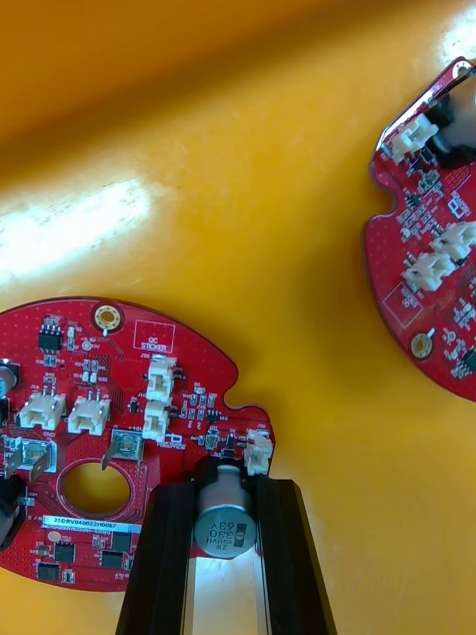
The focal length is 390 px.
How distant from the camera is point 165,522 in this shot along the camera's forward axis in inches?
3.36

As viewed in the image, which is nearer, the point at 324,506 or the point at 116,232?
the point at 116,232

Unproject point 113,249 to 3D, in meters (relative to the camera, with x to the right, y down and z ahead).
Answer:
(-0.033, -0.018, 0.104)

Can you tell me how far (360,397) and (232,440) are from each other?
0.041 meters

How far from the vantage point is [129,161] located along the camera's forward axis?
0.330 feet

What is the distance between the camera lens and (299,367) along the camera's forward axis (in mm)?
115

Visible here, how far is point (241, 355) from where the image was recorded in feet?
0.368

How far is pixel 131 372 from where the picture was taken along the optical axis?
100mm

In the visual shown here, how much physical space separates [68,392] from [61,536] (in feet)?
0.139

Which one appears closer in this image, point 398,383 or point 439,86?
point 439,86

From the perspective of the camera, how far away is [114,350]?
3.88 inches

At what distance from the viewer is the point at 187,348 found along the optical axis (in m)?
0.100

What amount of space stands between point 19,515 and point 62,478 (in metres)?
0.015

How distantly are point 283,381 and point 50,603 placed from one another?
0.330ft

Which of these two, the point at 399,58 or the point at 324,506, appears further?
the point at 324,506

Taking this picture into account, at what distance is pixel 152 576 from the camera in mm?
73

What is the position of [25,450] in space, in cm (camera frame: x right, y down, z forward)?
(-5.5, 3.4, 10.0)

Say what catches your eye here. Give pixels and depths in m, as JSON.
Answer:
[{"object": "circuit board", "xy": [107, 399], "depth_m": 0.100}]
